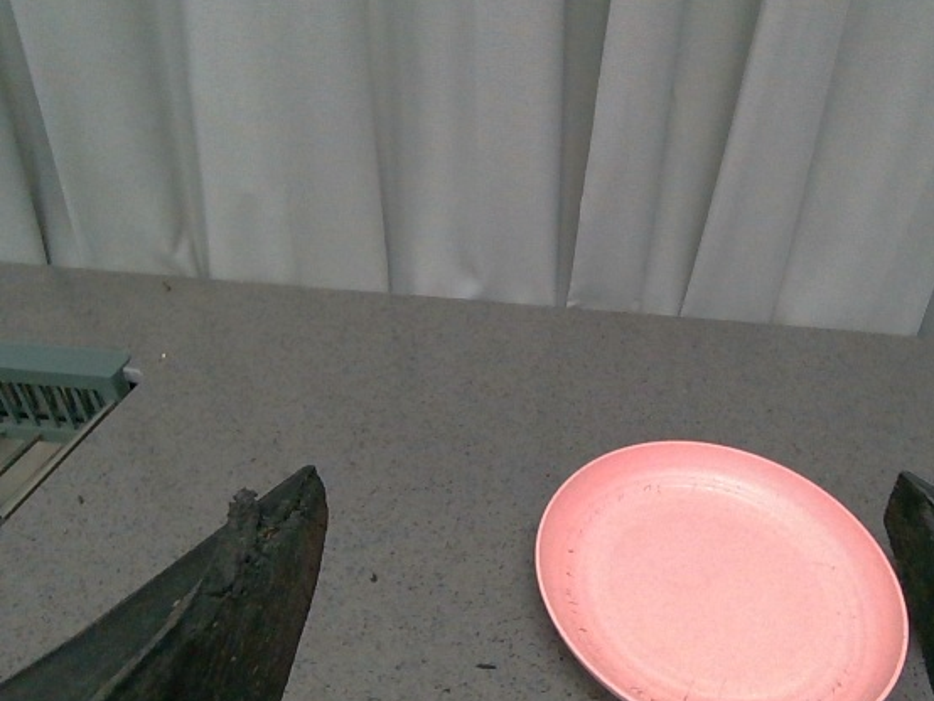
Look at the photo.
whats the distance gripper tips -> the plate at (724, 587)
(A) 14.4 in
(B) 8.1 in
A
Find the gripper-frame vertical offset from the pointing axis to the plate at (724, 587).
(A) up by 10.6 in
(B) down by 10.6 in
B
